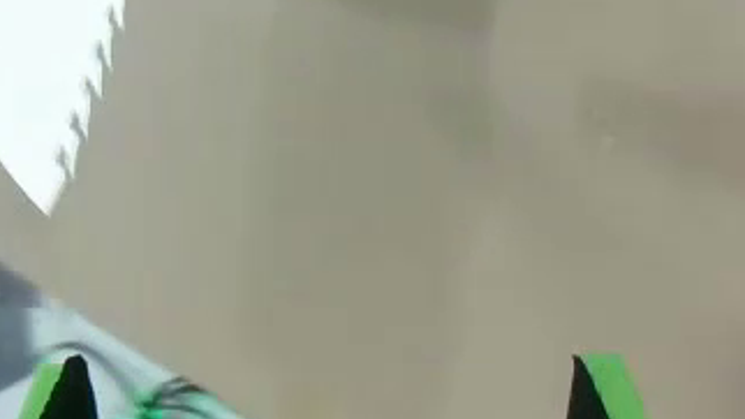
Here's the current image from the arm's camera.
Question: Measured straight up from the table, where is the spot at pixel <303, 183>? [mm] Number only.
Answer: 0

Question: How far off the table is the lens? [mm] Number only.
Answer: 319

